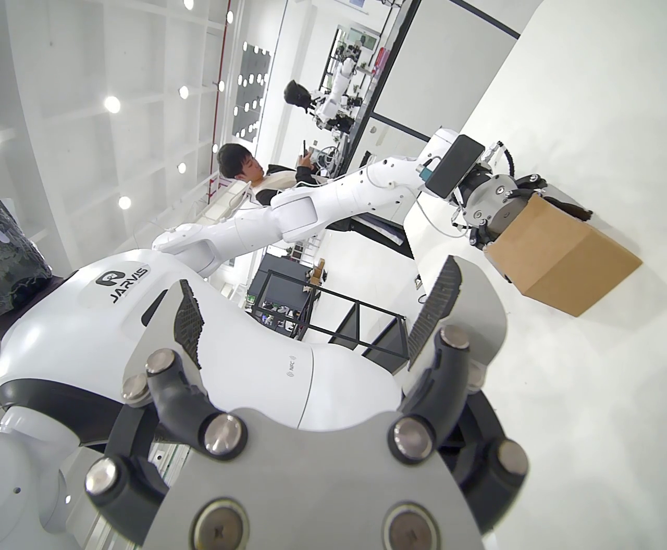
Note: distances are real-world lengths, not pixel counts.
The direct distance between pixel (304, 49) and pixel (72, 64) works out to 173.4 inches.
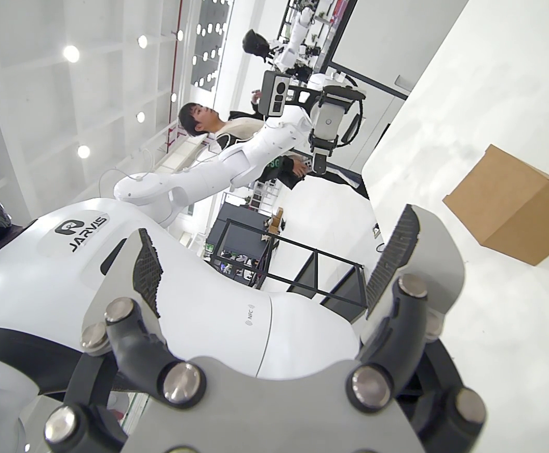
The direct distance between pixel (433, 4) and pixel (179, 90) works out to 271.8 inches.
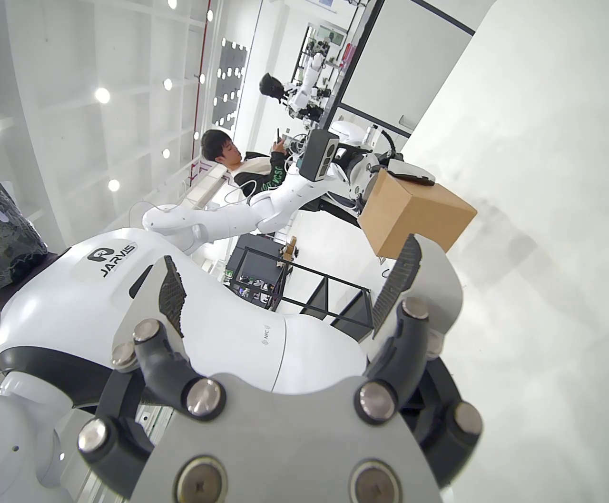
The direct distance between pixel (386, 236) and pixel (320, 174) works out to 5.4 inches.
